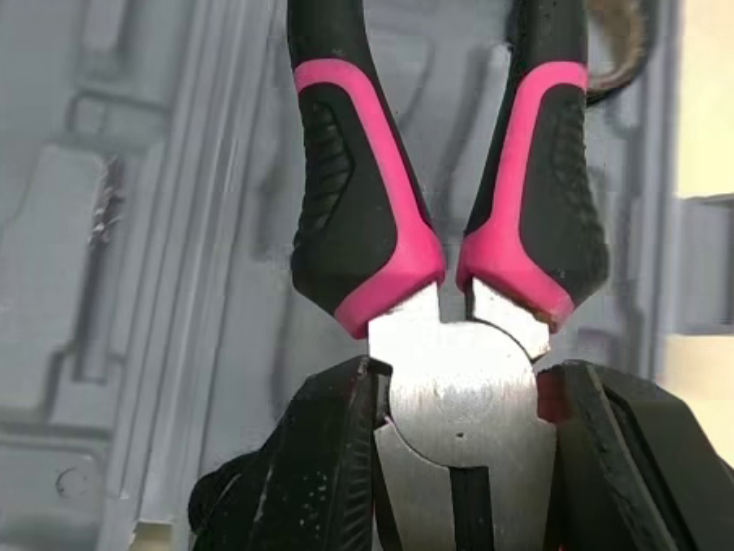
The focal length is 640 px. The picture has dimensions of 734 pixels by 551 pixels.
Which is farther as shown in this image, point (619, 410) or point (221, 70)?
point (221, 70)

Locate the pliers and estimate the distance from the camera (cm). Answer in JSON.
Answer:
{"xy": [453, 405], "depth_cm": 8.2}

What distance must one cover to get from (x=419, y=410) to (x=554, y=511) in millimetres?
22

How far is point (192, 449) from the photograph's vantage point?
0.483ft

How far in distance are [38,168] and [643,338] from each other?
0.16m

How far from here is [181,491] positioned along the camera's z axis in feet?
0.48

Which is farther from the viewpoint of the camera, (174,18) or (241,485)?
(174,18)

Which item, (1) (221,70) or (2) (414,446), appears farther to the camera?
(1) (221,70)

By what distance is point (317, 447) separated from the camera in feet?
0.22

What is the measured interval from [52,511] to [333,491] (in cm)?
12.2

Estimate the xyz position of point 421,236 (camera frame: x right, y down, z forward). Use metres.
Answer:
(0.007, -0.005, 0.085)

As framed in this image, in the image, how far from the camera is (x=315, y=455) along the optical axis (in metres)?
0.07

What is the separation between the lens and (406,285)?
83mm

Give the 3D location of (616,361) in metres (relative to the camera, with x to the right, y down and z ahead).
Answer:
(0.071, 0.025, 0.176)

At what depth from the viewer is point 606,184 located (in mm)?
188

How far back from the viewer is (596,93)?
0.608 feet

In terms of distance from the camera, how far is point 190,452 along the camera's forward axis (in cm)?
14.7

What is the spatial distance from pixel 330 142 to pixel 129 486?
98 millimetres
